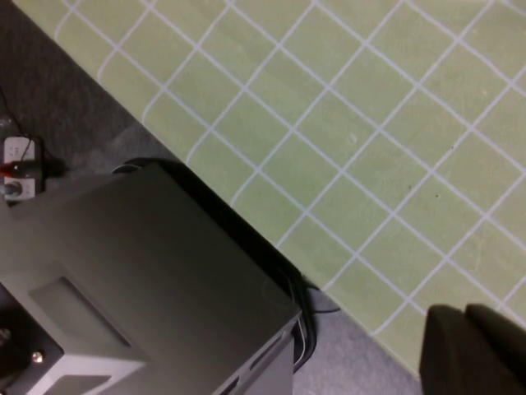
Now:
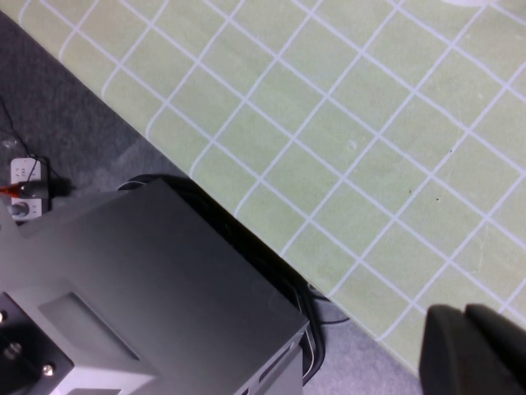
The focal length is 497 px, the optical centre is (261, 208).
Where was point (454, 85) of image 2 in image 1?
[458, 80]
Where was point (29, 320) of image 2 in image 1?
[19, 305]
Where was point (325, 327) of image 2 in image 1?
[317, 316]
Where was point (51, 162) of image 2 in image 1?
[45, 142]
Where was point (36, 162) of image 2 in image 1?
[30, 142]
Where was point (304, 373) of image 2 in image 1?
[295, 361]
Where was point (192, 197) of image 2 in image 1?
[188, 183]
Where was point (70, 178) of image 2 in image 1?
[64, 159]
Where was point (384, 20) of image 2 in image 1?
[389, 11]
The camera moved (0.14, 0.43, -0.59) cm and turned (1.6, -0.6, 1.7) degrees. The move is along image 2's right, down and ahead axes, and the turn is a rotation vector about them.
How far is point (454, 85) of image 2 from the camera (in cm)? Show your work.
In image 1: (458, 80)
Lens distortion: small
With the camera's turn undone = (458, 80) rotated by (-1.6, 0.6, -1.7) degrees = (459, 88)
Disparity in x = 459 - 454 = 5 px, too small to triangulate
Estimated depth ≈ 36.1 cm
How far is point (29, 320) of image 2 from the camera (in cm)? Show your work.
In image 1: (19, 305)
Lens distortion: small
With the camera's turn undone = (19, 305) rotated by (-1.6, 0.6, -1.7) degrees = (27, 326)
Disparity in y = 326 - 320 = 6 px, too small to triangulate
Estimated depth ≈ 37.3 cm
